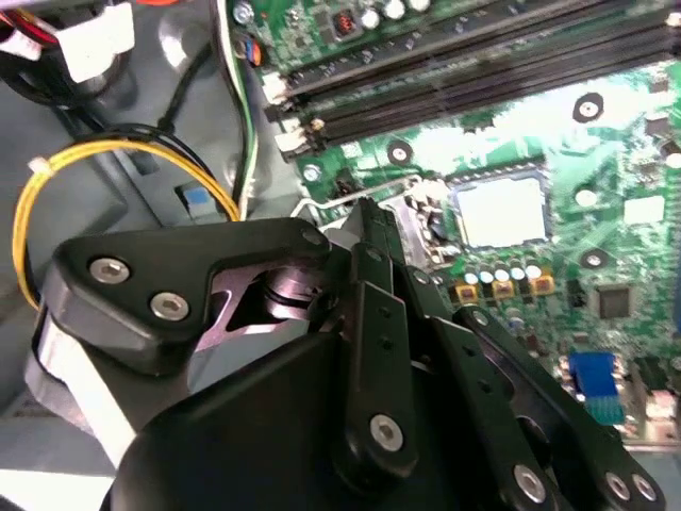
Input: Could you check which is nearer to the camera, point (505, 170) or point (480, 357)?
Output: point (480, 357)
Input: Could you check which is nearer to the camera, point (88, 313) or point (304, 159)?
Output: point (88, 313)
Input: Could you check which is nearer to the camera, point (569, 106) or point (238, 412)?
Output: point (238, 412)
Input: Let me know the depth of point (413, 228). Measure in mm. No need to be exact.
Output: 203
